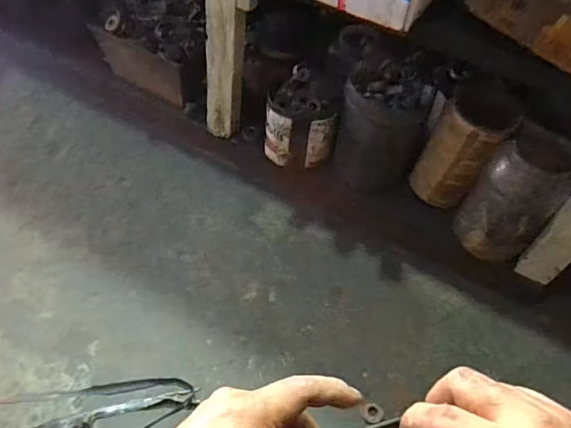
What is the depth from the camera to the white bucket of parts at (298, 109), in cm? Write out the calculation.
Edge pixels: (302, 63), (302, 168)
Actual size across the line of sight ≈ 22.4 cm
Apparent size = 168 − 63 = 105 px
Focal length ≈ 500 px
Distance from the camera = focal length × actual size ÷ apparent size = 500 × 22.4 ÷ 105 = 106.7 cm
